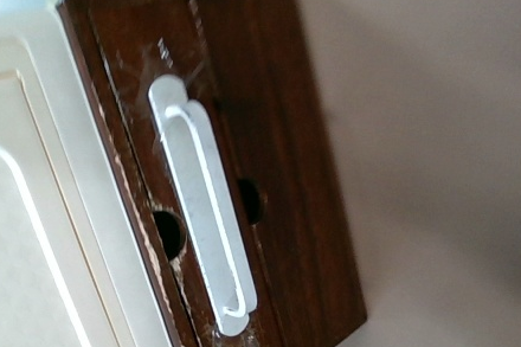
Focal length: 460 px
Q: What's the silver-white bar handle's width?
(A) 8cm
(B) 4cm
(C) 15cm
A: B
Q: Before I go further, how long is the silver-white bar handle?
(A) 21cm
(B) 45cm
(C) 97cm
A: A
